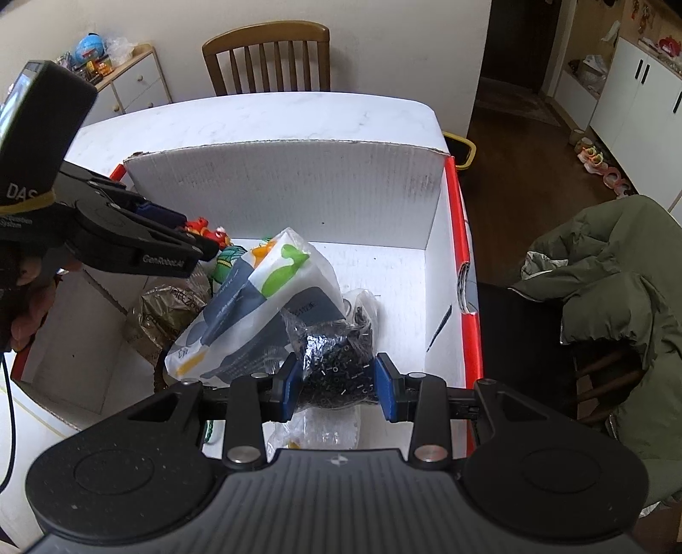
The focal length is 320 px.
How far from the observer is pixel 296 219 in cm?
27.5

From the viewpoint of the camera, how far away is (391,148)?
8.00 inches

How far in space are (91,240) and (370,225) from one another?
213 mm

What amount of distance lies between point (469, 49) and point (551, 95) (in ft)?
6.392

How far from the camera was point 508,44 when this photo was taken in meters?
1.783

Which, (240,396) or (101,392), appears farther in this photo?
(101,392)

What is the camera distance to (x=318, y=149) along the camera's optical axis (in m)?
0.213

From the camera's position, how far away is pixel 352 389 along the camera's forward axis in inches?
5.26

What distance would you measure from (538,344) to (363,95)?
563 millimetres

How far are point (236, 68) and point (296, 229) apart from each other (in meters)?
1.023

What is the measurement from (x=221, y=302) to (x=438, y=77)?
1.212 m

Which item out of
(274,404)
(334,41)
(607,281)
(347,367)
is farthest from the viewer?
(334,41)

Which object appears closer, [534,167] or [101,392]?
[101,392]

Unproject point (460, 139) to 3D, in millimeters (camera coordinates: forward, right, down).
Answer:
(1152, 502, -600)

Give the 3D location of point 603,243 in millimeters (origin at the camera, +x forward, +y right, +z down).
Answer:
(406, 457, -71)

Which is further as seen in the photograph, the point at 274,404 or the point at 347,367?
the point at 347,367

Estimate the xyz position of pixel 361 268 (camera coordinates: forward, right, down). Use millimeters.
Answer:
(278, 20, -14)

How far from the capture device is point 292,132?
16.00 inches

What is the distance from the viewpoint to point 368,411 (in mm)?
214

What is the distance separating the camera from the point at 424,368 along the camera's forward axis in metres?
0.230

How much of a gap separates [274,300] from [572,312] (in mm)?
561

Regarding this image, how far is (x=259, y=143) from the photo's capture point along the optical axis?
0.698 feet

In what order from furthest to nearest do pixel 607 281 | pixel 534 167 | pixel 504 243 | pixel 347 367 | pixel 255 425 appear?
pixel 534 167 → pixel 504 243 → pixel 607 281 → pixel 347 367 → pixel 255 425
